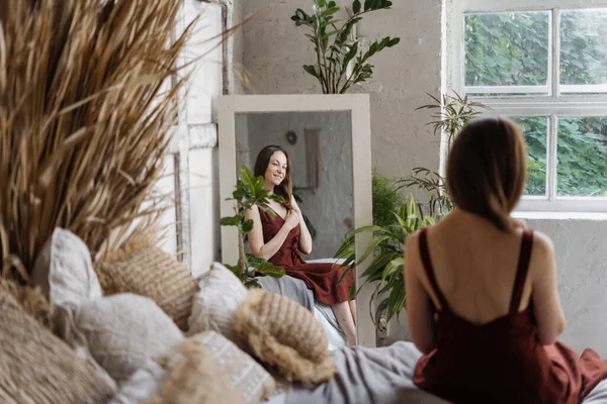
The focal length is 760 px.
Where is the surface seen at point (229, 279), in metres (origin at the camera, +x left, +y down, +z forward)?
(0.23, 0.24, 2.38)

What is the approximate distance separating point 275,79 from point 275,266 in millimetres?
1126

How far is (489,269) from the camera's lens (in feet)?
6.60

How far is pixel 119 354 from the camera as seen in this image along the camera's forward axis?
184cm

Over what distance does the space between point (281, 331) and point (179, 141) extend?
1.31 m

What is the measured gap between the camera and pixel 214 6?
3.74m

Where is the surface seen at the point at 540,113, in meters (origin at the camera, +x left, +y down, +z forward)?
(-1.31, -0.49, 4.22)

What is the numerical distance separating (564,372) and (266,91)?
8.20 feet

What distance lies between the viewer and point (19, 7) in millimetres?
1782

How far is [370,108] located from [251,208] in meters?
1.02

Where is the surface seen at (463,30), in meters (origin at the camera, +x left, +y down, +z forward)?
(-0.90, -0.96, 4.27)

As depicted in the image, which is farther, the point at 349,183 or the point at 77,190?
the point at 349,183

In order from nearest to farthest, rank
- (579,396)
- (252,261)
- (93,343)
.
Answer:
1. (93,343)
2. (579,396)
3. (252,261)

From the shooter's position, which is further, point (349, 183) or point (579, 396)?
point (349, 183)

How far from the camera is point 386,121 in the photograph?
4113mm

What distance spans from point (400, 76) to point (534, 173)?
96 centimetres

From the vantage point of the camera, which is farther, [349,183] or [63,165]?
[349,183]

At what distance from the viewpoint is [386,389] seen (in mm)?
2135

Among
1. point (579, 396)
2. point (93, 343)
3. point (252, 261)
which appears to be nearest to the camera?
point (93, 343)

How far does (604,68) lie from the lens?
4.19 m

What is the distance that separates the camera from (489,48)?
4.27 m

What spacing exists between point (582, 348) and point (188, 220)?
7.47 feet

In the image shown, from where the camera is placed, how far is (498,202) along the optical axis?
1.94 meters
